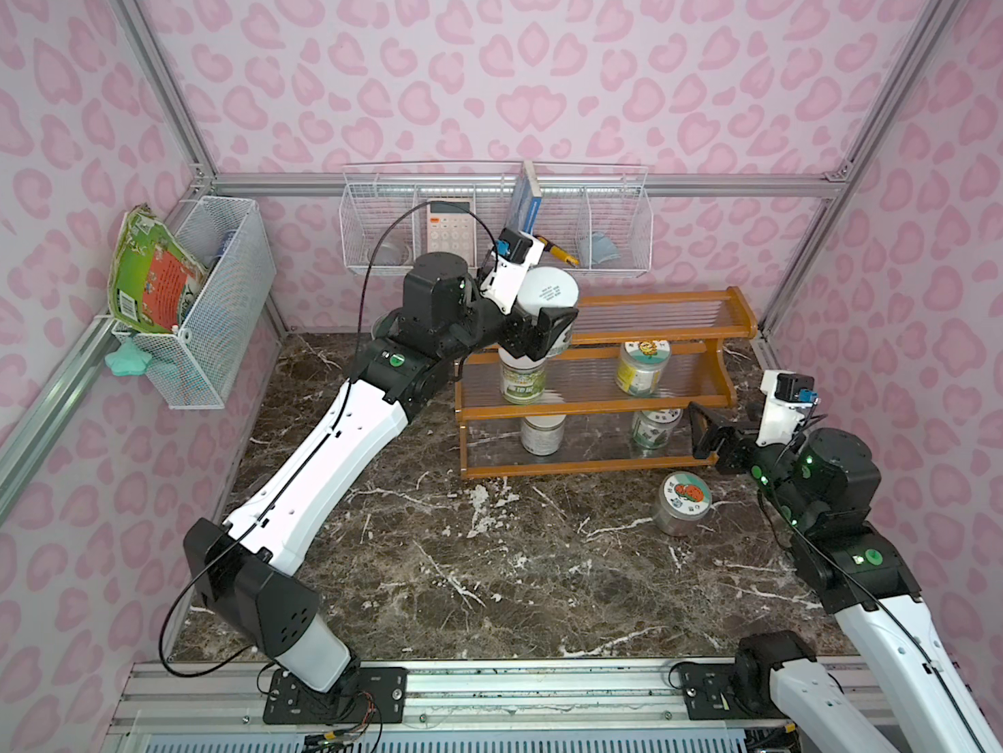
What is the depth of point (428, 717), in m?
0.74
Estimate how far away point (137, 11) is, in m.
0.75
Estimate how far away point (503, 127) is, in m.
0.92
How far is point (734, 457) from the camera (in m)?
0.63
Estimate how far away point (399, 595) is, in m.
0.85
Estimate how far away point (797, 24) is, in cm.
79.5
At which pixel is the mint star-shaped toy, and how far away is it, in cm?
(129, 359), 63.9 cm
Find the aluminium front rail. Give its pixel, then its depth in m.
(615, 705), 0.741 m
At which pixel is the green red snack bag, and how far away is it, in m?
(154, 282), 0.755 m
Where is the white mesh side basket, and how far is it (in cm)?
(196, 365), 74.2 cm
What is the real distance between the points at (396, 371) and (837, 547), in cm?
47.4
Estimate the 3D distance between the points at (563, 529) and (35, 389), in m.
0.79
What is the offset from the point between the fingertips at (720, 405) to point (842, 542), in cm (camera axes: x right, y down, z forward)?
3.4, 12.4, -20.3
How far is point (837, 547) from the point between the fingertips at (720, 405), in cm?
24.5
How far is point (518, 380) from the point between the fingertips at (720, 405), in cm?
31.1
